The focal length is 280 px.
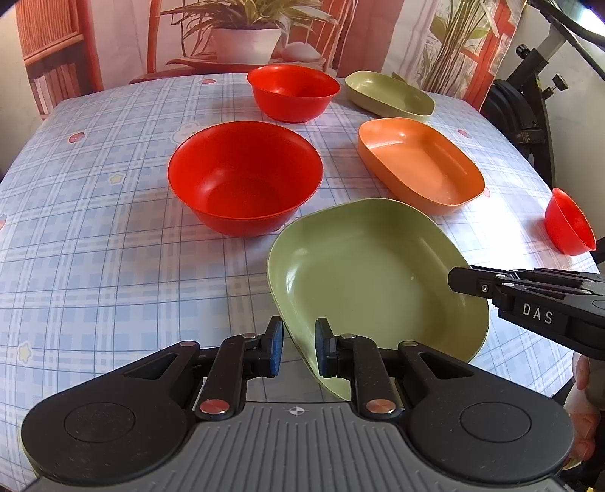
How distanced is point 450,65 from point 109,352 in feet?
2.976

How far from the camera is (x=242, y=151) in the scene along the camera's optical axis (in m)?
0.245

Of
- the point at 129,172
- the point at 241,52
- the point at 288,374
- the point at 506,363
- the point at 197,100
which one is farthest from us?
the point at 241,52

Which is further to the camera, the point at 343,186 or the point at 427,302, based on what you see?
the point at 343,186

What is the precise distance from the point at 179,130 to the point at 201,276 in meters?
0.212

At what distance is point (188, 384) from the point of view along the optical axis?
0.240 feet

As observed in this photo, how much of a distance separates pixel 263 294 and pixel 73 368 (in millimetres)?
161

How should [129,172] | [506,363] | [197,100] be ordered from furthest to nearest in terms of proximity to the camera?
[197,100] → [129,172] → [506,363]

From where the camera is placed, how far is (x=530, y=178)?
1.292 feet

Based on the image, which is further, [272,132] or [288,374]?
[272,132]

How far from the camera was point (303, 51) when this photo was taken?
1.687 ft

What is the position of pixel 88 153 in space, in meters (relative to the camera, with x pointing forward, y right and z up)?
(0.267, -0.263, 0.129)

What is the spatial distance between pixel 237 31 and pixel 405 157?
439mm

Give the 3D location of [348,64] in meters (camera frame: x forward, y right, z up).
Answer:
(0.566, 0.126, 0.465)

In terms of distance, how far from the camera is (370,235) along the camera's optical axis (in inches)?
9.10

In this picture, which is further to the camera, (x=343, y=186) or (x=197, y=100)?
(x=197, y=100)

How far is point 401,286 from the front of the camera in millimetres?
215

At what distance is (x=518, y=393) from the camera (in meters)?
0.051

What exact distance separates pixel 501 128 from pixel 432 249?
0.880 meters

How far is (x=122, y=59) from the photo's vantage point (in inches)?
15.98

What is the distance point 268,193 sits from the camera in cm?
24.9

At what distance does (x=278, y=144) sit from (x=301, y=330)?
6.38 inches

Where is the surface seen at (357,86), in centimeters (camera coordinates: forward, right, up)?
(41.3, 10.4, 28.8)
